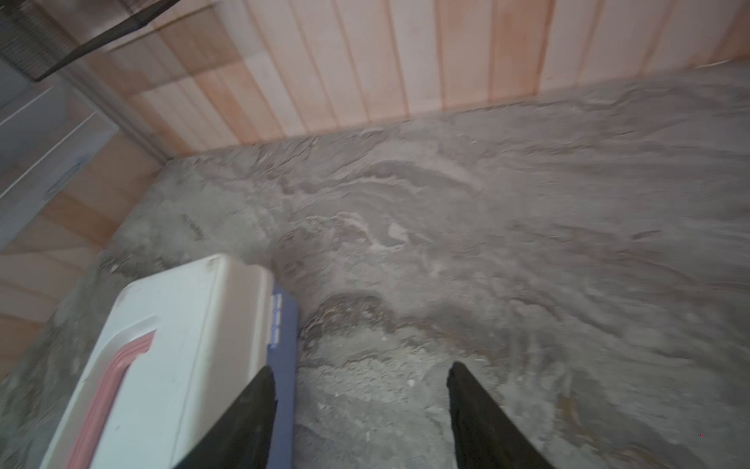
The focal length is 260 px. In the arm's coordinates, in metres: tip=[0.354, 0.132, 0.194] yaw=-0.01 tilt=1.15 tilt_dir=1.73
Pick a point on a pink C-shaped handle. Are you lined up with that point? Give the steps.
Pink C-shaped handle: pixel (82, 453)
Going straight down, the gripper lands at: (426, 417)
Gap right in the image ≈ -0.235 m
Gap up in the image ≈ -0.022 m
Image right, in the arm's axes = (cos(yaw), sin(yaw)) = (cos(-0.01), sin(-0.01)) = (1.000, -0.010)
Image up, in the arm's axes = (-sin(yaw), cos(yaw)) = (0.010, 1.000)
Move = gap right × image right + gap up × image up = -0.235 × (1.000, -0.010) + (-0.022) × (0.010, 1.000) = (-0.235, -0.020) m
Goal = tip + move = (0.354, 0.132) + (-0.235, -0.020) = (0.119, 0.112) m
Length of the move = √((-0.235)² + (-0.020)²) = 0.236 m
Lined up (within 0.02 m)? 0.236 ≥ 0.02, so no
